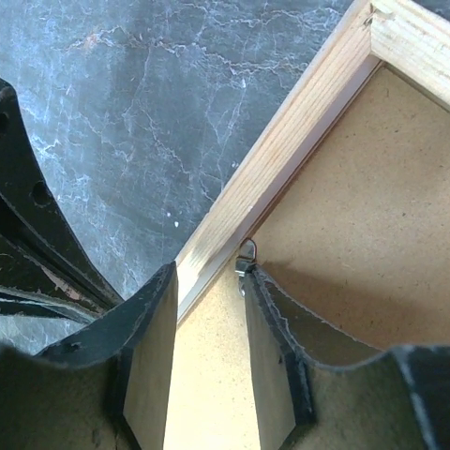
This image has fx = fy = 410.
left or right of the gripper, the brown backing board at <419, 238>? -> Right.
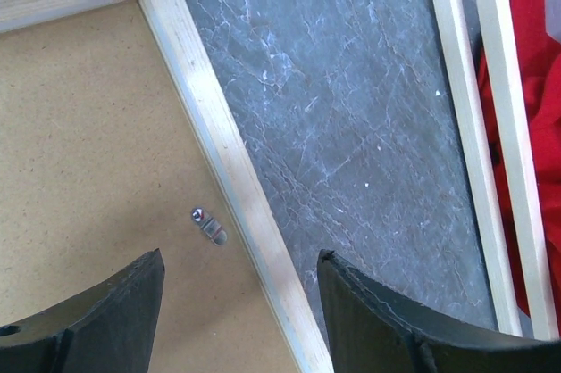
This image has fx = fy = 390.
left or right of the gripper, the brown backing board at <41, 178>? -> Left.
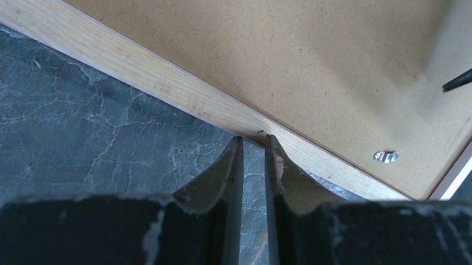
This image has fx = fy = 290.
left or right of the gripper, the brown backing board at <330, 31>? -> Right.
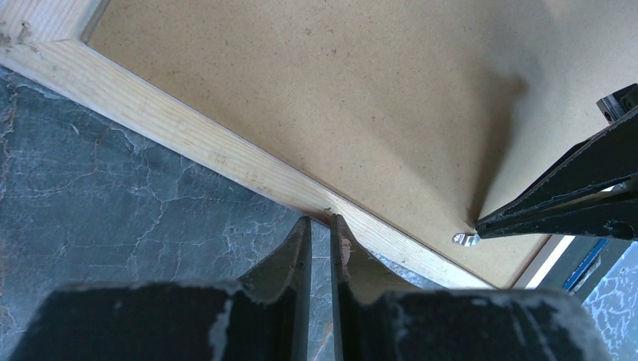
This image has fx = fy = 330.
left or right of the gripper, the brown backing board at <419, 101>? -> Right.
